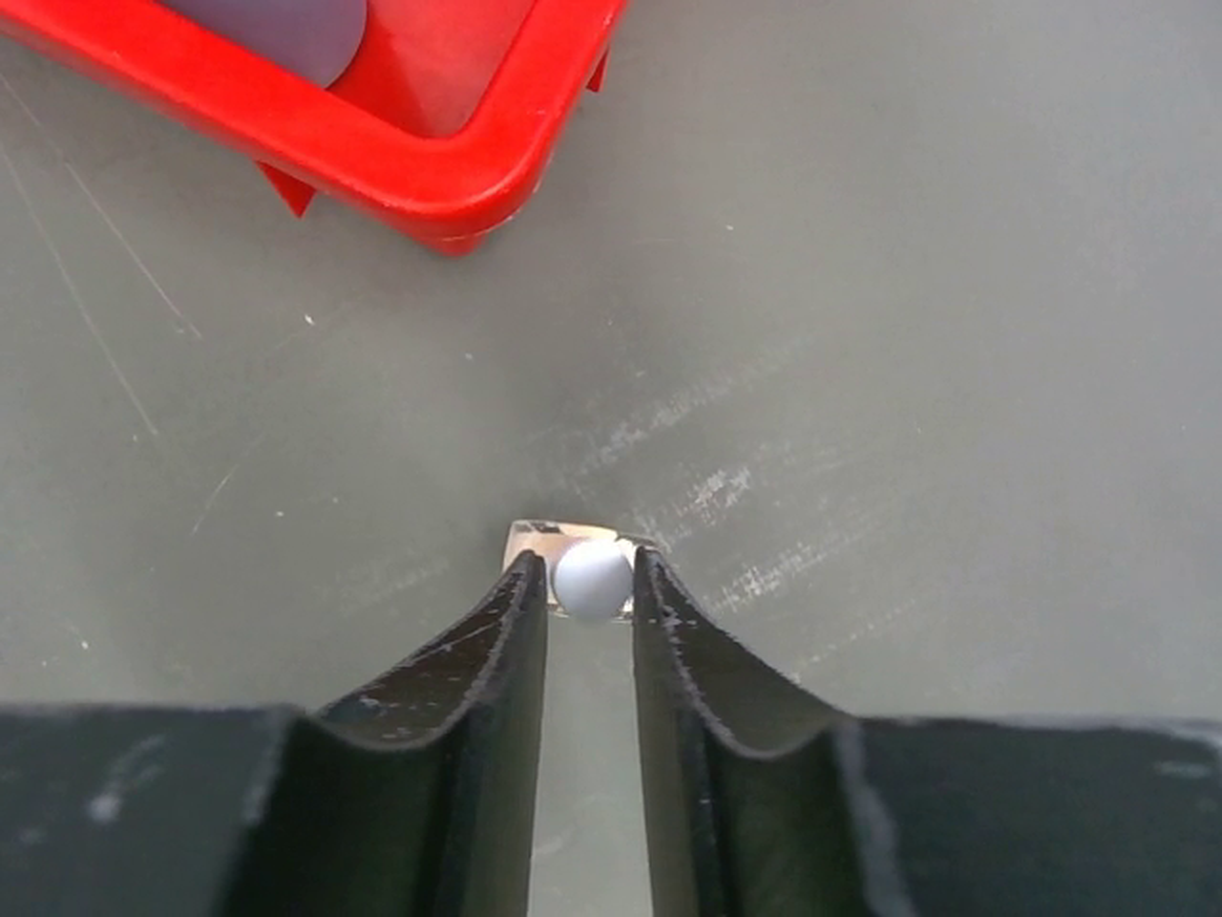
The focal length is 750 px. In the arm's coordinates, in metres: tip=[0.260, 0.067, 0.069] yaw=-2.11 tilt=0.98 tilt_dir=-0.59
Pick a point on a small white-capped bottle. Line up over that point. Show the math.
Small white-capped bottle: at (592, 581)
Spot straight below the gripper: (592, 566)
Gap right in the image: about 0.001 m
Gap up in the image: about -0.003 m
Image right, in the arm's axes = (cos(yaw), sin(yaw)) = (cos(-2.11), sin(-2.11)) = (-0.513, -0.858)
Image up, in the arm's axes = (-sin(yaw), cos(yaw)) = (0.858, -0.513)
Move = gap right * image right + gap up * image up = 0.001 * (-0.513, -0.858) + (-0.003) * (0.858, -0.513) = (-0.003, 0.001) m
New position = tip + move = (0.260, 0.067) + (-0.003, 0.001) = (0.257, 0.068) m
Length of the move = sqrt((-0.003)^2 + 0.001^2) = 0.003 m
Lined up to begin with (within 0.02 m)? 0.003 < 0.02, so yes
